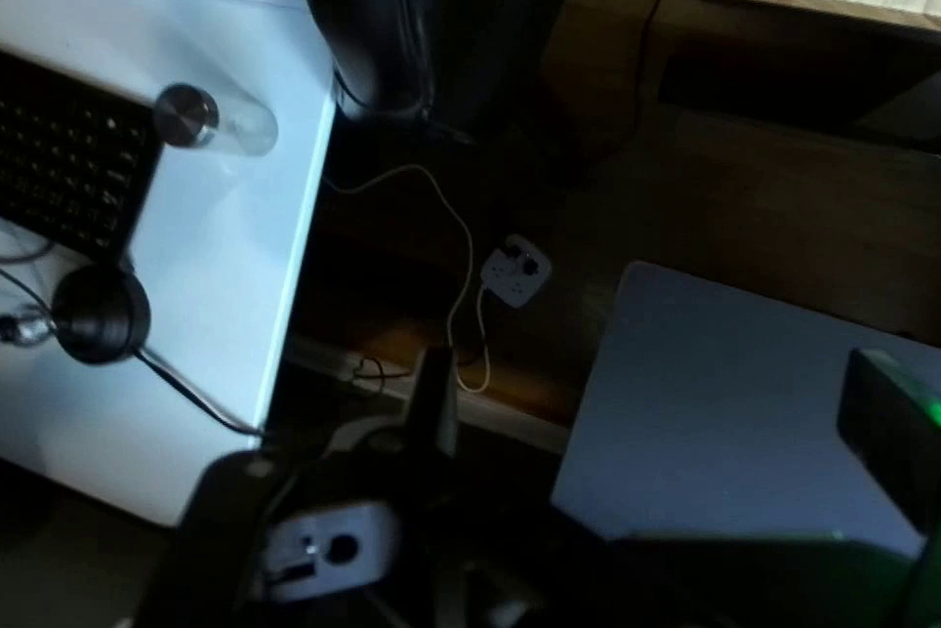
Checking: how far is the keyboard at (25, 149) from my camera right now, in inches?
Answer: About 22.4 in
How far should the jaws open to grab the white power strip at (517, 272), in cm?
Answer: About 10.5 cm
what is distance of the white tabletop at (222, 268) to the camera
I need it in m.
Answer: About 0.563 m
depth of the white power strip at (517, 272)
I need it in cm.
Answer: About 122.7 cm
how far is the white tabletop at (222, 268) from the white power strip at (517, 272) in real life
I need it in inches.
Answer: About 27.8 in
